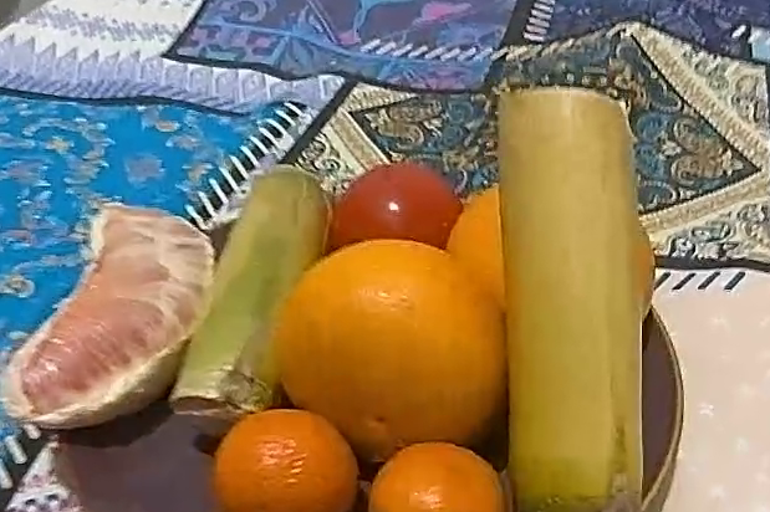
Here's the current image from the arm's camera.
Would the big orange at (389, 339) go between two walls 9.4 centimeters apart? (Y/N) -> Y
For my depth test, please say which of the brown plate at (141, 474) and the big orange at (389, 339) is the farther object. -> the brown plate
